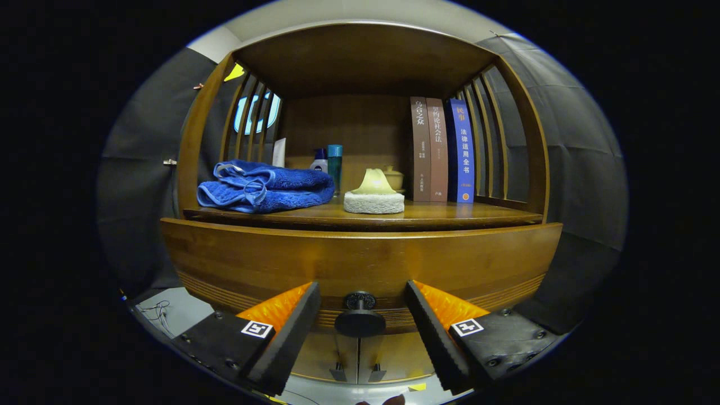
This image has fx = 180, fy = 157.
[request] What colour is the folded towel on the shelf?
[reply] The folded towel is blue.
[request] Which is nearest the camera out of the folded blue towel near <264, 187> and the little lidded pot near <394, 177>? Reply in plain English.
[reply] It looks like the folded blue towel is nearer.
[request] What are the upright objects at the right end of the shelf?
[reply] They are thick books standing side by side.
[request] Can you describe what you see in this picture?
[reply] My gripper's two jaws are in front of a wooden cabinet with a drawer, and the open shelf above holds a folded cloth, some books, a few bottles and other small items.
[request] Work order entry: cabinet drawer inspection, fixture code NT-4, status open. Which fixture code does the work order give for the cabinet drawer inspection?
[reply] Fixture code NT-4.
